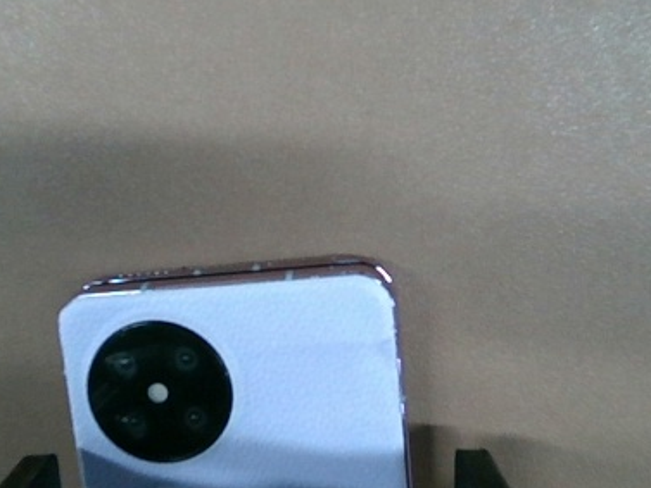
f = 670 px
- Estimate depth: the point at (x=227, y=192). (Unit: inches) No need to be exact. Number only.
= 6
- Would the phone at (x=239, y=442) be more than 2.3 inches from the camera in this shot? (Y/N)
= Y
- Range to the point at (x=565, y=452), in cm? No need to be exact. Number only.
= 15
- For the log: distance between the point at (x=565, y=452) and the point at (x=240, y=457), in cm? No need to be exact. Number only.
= 7
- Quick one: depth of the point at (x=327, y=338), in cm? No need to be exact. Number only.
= 14
